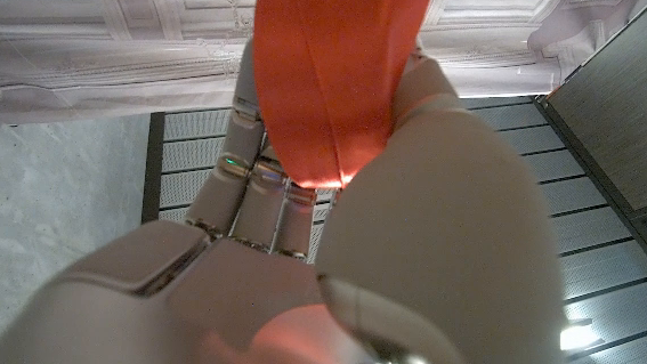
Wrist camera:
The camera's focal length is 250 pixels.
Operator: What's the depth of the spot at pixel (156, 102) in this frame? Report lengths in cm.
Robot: About 61.0 cm
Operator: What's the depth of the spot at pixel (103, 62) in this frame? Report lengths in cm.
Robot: About 51.8 cm
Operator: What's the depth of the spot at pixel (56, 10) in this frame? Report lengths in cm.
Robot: About 43.9 cm
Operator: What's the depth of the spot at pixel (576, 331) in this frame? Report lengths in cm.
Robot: About 112.3 cm
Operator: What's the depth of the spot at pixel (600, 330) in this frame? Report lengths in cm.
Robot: About 123.1 cm
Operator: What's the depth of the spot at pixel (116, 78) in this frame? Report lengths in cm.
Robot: About 54.7 cm
